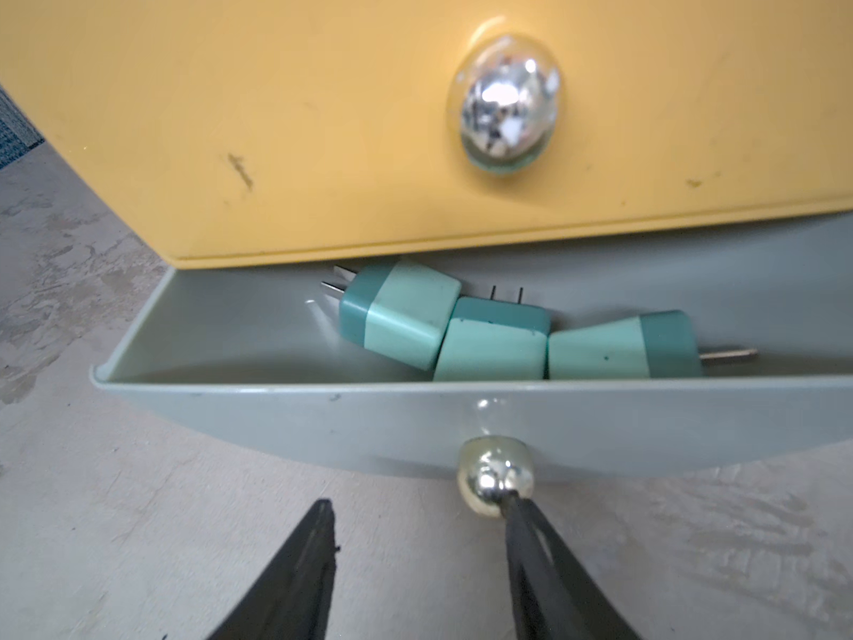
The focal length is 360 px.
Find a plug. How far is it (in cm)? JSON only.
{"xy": [397, 301], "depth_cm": 13.7}
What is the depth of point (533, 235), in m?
0.10
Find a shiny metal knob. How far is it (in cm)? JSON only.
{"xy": [504, 94], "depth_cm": 6.5}
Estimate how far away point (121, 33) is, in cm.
7.2
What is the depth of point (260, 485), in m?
0.18
